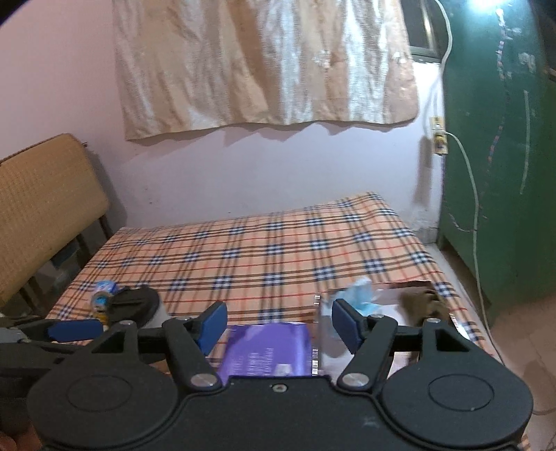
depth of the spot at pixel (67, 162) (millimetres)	762
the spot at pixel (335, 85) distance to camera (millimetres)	840
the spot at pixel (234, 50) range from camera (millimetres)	772
